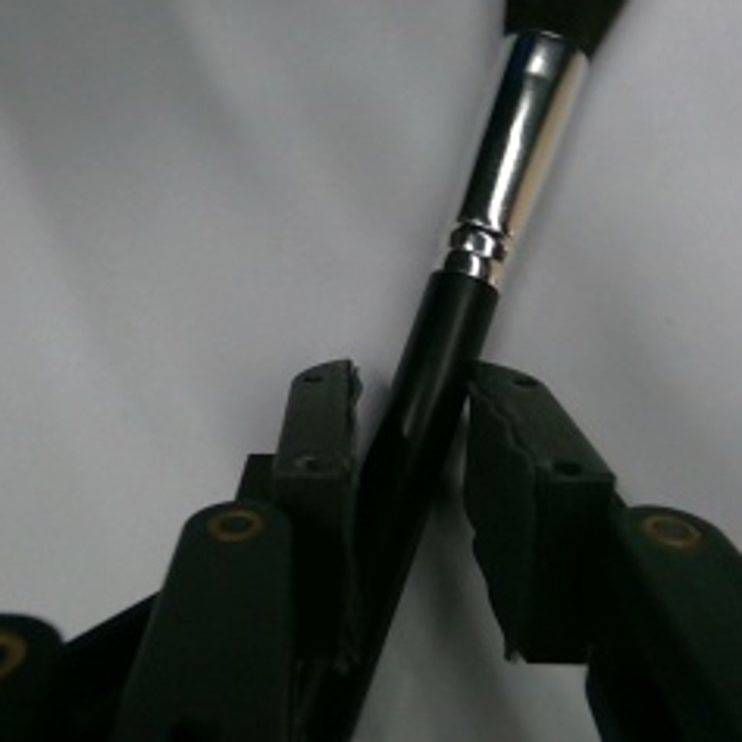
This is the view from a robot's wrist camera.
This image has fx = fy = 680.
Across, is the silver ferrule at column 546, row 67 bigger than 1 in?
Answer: No
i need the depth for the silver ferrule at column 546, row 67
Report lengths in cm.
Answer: 9.8 cm
